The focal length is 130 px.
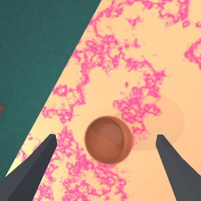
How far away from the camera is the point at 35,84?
115.5cm

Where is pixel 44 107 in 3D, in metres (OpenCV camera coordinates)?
(-0.157, 0.020, 0.376)

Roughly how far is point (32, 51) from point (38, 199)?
1.130 metres

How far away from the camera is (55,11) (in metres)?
1.115

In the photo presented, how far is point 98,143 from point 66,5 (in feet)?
3.952

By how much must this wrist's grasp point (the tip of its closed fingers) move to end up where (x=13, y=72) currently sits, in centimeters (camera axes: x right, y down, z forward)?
(-77.2, -28.1, 107.9)

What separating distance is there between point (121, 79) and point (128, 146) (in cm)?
16.4

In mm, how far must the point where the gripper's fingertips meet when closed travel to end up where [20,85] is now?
1283

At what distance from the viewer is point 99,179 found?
0.340 metres

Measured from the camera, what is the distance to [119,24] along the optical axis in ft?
1.080

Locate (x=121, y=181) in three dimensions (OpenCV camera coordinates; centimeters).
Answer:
(5.5, 20.7, 32.7)

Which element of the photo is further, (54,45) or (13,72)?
(13,72)

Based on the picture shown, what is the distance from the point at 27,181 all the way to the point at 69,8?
4.288ft

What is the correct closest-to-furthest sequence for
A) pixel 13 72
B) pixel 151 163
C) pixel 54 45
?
pixel 151 163 < pixel 54 45 < pixel 13 72

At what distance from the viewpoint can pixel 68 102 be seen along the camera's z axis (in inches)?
14.16

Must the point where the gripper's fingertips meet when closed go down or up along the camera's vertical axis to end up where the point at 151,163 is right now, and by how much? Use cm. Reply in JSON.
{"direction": "down", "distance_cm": 11.7}

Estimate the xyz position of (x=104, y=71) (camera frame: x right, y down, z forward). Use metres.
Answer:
(0.011, -0.077, 0.338)

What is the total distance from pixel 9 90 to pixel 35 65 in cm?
33.7

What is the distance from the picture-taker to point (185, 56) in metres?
0.293

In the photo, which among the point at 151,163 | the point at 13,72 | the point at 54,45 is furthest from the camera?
the point at 13,72

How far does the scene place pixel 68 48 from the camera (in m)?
1.087

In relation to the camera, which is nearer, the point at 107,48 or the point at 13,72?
the point at 107,48

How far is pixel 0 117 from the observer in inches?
48.54

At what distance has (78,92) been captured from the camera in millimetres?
354

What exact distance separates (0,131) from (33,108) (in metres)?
0.391
